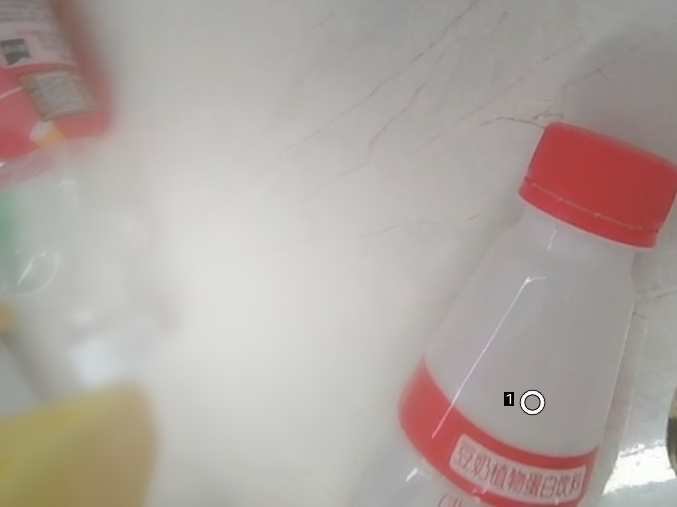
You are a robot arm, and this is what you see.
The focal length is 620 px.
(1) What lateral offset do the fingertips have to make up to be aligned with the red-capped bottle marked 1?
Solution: Right by 25 mm
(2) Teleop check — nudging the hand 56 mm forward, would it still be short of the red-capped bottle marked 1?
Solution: No
